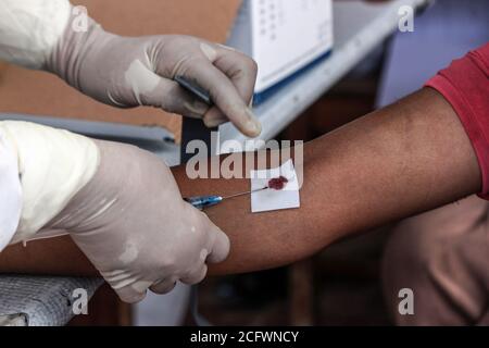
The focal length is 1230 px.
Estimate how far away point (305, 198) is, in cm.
100.6
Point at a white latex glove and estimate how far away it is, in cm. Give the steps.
Pixel: (158, 73)
Opposite edges: (53, 51), (251, 92)
Size in the image = √((251 − 53)² + (92 − 51)²) = 202 px
Physical size ≈ 15.9 cm
Depth = focal length × physical size ÷ size in the image = 1230 × 15.9 ÷ 202 = 96.8 cm
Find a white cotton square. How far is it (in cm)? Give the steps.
Pixel: (272, 194)
Opposite edges: (251, 202), (297, 177)
Size in the image = √((297 − 251)² + (202 − 177)²) = 52 px
Physical size ≈ 4.2 cm
Depth = focal length × physical size ÷ size in the image = 1230 × 4.2 ÷ 52 = 99.3 cm
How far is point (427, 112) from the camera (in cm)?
101.7
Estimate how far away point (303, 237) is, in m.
1.00
